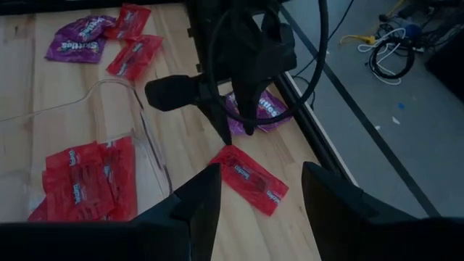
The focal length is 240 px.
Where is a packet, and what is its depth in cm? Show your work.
Pixel: (250, 180)
Edge pixels: (217, 154), (278, 203)
Span in the image = sqrt((278 - 217)^2 + (203 - 154)^2) = 78 px
Real span: about 10.9 cm
Depth = focal length * real span / span in the image = 240 * 10.9 / 78 = 33.5 cm
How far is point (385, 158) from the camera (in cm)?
143.9
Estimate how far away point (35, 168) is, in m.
0.30
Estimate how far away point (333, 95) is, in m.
1.67
